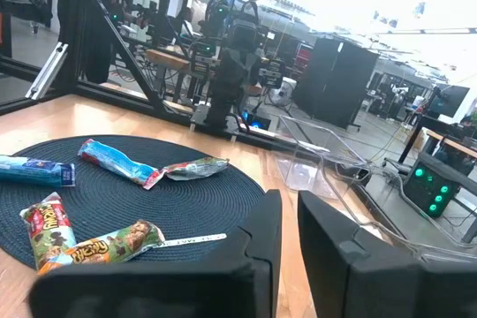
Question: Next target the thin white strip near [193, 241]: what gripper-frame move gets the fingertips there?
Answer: 3.9 inches left, 6.4 inches down and 7.7 inches forward.

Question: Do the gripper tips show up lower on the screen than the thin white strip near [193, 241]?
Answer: No.

